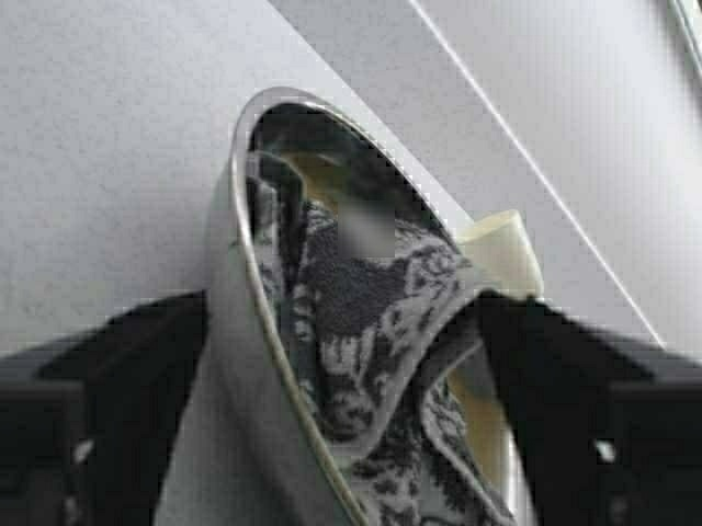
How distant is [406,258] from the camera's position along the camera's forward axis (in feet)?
1.193

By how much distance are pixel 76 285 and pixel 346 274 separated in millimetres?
132

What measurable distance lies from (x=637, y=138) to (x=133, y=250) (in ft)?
2.086

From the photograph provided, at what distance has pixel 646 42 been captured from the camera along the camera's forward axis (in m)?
0.689

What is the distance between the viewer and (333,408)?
341mm

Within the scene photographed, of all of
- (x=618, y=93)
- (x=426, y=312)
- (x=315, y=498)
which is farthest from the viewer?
(x=618, y=93)

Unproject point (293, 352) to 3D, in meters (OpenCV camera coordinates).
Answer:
(-0.028, 0.032, 0.343)

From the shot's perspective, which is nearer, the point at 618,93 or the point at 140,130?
the point at 140,130

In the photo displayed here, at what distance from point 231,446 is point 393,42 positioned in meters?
0.435

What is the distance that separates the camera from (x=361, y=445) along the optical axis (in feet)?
1.104

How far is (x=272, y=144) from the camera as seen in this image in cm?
37.1

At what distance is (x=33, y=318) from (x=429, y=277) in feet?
0.573

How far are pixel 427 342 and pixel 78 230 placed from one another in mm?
151

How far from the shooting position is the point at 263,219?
300 mm

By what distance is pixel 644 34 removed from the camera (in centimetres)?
68.1

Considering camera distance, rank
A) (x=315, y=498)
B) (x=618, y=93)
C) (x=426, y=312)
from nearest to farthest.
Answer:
(x=315, y=498) → (x=426, y=312) → (x=618, y=93)

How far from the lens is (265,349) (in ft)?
0.800

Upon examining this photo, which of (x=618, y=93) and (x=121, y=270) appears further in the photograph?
(x=618, y=93)

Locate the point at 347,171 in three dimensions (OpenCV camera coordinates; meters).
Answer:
(-0.003, -0.066, 0.424)

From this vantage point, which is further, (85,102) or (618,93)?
(618,93)

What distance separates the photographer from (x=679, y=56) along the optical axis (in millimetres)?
709

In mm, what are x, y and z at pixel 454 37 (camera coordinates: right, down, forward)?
(87, -212, 627)

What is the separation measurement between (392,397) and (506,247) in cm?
37.5
